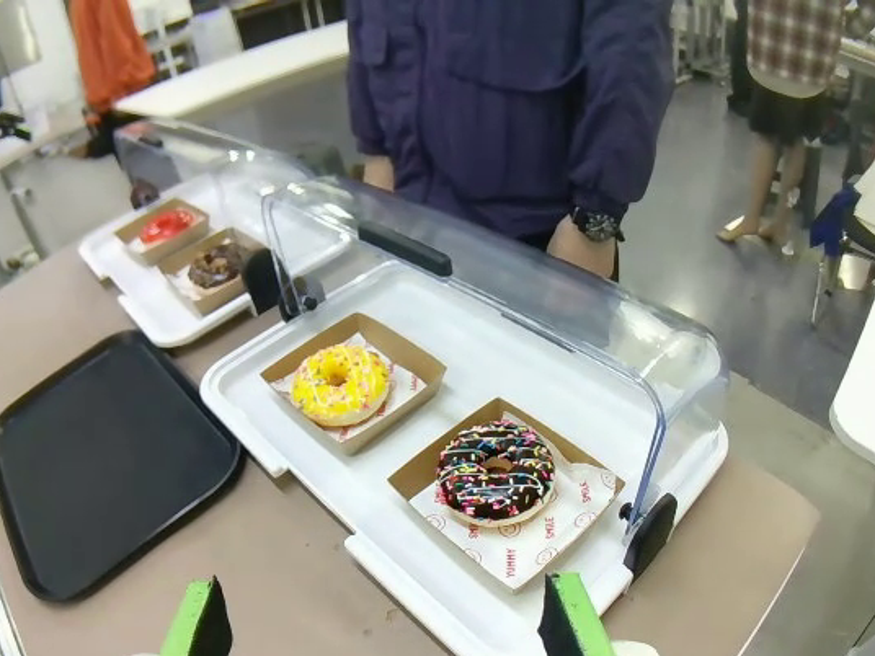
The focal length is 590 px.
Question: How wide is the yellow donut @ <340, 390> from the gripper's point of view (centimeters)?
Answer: 9.4 cm

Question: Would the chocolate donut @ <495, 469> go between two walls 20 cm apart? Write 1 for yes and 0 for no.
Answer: 1

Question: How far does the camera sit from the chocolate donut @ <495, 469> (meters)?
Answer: 0.458 m

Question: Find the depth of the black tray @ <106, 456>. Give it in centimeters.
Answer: 57.0 cm

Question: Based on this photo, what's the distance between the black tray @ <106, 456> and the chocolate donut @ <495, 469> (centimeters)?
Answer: 41.1 cm

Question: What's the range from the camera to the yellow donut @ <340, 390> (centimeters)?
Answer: 54.8 cm

